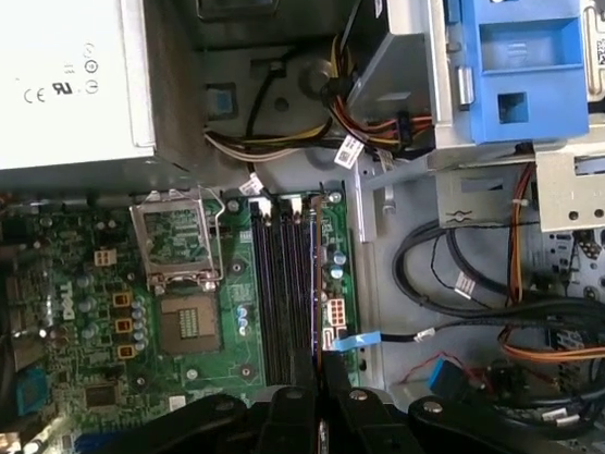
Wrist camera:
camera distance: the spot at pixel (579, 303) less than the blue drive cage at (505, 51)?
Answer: nope
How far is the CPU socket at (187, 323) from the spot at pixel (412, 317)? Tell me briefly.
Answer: Straight-line distance, the CPU socket at (187, 323) to the spot at pixel (412, 317): 166 millimeters.
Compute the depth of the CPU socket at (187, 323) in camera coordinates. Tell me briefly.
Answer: The camera is separated from the CPU socket at (187, 323) by 300 millimeters.
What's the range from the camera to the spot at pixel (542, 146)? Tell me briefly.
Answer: In this image, the depth of the spot at pixel (542, 146) is roughly 166 millimeters.
